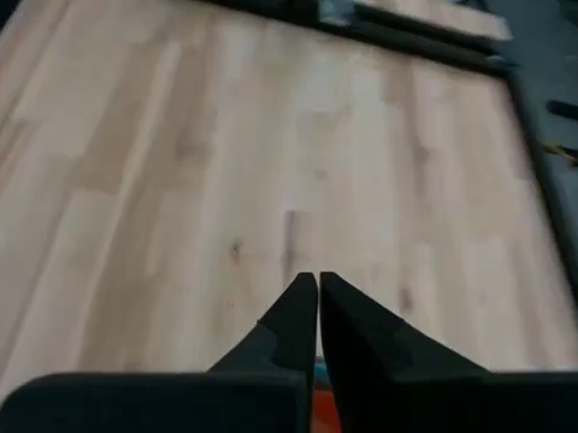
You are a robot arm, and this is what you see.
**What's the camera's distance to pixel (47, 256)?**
0.349 metres

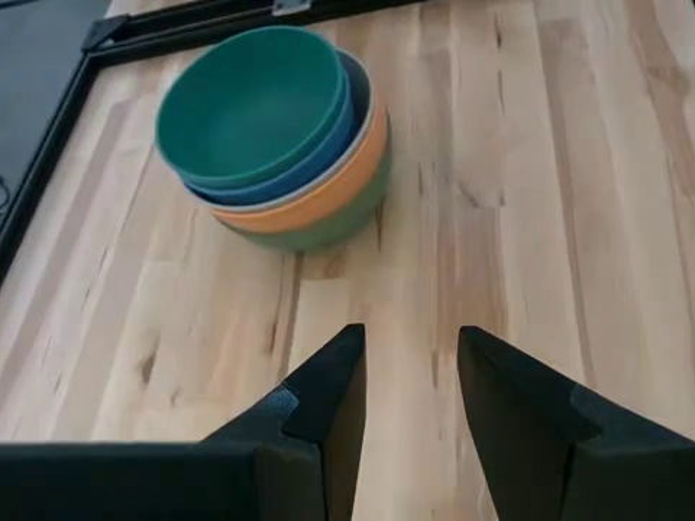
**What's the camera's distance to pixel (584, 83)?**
0.422 metres

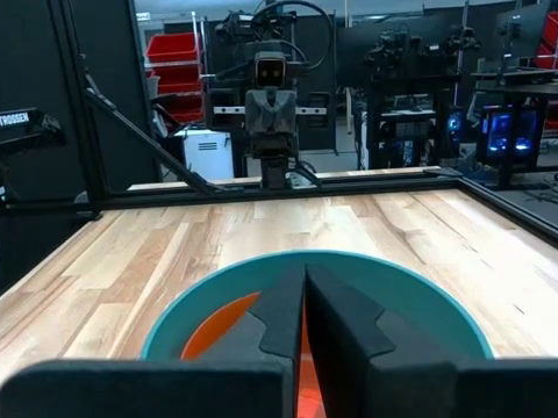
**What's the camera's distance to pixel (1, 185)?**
0.709 metres

